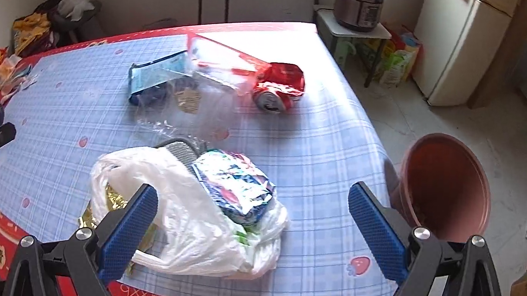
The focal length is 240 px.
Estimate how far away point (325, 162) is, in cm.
33.4
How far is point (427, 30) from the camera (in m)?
1.194
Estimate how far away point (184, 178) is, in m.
0.177
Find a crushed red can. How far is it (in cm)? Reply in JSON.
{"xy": [280, 86], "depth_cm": 40.8}
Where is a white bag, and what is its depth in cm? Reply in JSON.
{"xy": [204, 244], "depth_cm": 14.5}
